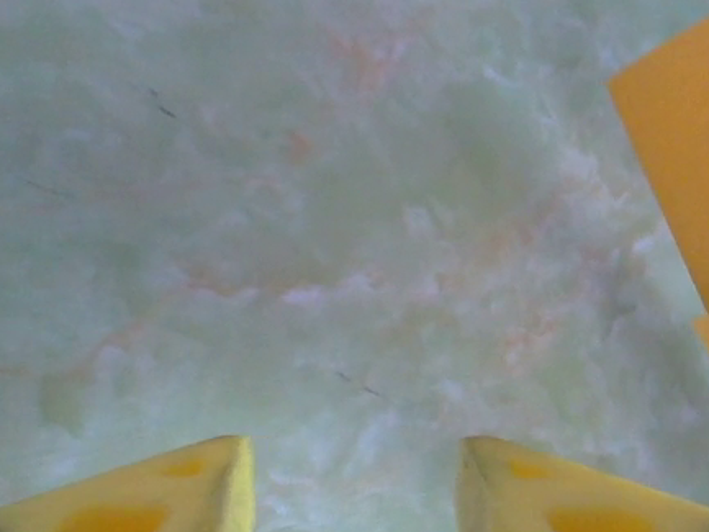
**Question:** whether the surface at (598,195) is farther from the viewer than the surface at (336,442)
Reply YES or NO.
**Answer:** YES

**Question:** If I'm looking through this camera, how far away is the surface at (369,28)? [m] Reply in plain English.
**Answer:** That's 0.270 meters.

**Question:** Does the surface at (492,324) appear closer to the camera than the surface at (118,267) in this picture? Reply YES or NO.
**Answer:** NO

